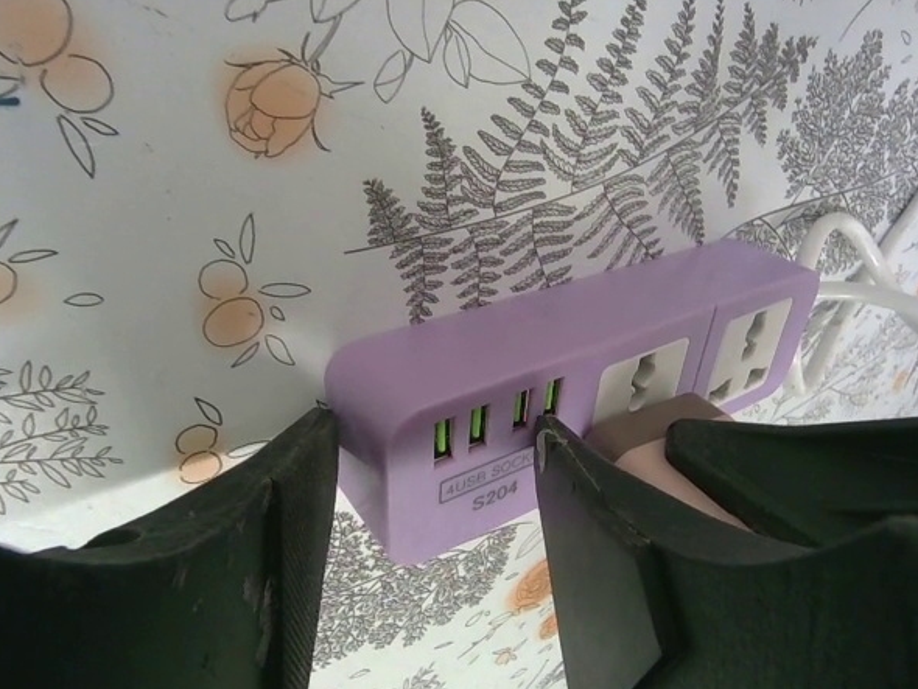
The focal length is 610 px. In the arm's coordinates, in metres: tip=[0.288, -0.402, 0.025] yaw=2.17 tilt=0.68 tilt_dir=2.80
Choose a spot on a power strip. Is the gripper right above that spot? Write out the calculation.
Power strip: at (439, 400)
Where the gripper would land: (433, 424)
Offset right in the image: about -0.008 m
Offset up in the image: about 0.017 m
Image right, in the arm's axes = (cos(yaw), sin(yaw)) = (cos(2.17), sin(2.17)) = (-0.564, 0.826)
Image up, in the arm's axes = (-sin(yaw), cos(yaw)) = (-0.826, -0.564)
Move = offset right * image right + offset up * image up = -0.008 * (-0.564, 0.826) + 0.017 * (-0.826, -0.564) = (-0.010, -0.016) m
Goal = tip + move = (0.288, -0.402) + (-0.010, -0.016) = (0.278, -0.418) m
Length of the move = sqrt((-0.010)^2 + (-0.016)^2) = 0.019 m
Lined up (within 0.02 m)? 0.019 < 0.02, so yes
